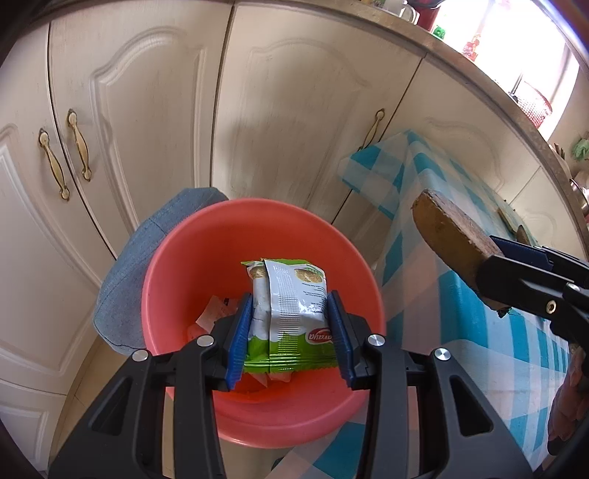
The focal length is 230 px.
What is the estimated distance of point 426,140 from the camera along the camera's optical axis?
1.205 ft

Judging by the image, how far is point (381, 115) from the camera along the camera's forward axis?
39.5cm

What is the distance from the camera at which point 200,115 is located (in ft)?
1.563

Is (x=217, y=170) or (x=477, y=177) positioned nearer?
(x=477, y=177)

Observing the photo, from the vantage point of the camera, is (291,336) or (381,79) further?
(381,79)

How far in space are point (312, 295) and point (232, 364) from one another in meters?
0.060

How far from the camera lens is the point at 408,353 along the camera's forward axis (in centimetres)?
7.2

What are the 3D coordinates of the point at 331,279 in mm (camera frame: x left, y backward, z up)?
(-46, -252, -43)

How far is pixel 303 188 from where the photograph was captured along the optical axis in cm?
61.4

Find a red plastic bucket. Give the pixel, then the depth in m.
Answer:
(177,265), 0.191 m

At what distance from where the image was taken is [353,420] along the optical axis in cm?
15.3

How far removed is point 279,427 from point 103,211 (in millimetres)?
444

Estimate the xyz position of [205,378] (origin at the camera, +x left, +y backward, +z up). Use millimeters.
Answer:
(28, -60, -45)

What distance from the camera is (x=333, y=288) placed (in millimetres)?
254

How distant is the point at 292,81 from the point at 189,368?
1.720ft

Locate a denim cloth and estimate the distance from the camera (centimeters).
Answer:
(140,265), 19.1 centimeters

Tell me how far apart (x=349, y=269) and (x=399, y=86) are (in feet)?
1.275

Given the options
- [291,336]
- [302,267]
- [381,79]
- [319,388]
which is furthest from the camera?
[381,79]

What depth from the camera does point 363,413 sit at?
14.5 centimetres
